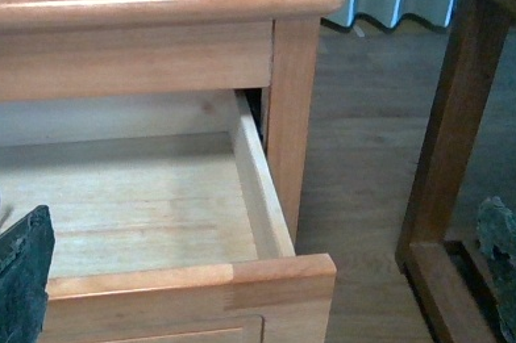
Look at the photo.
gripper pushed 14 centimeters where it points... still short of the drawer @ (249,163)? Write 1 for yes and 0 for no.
1
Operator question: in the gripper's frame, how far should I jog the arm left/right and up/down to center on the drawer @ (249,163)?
1.9 centimeters right and 18.8 centimeters down
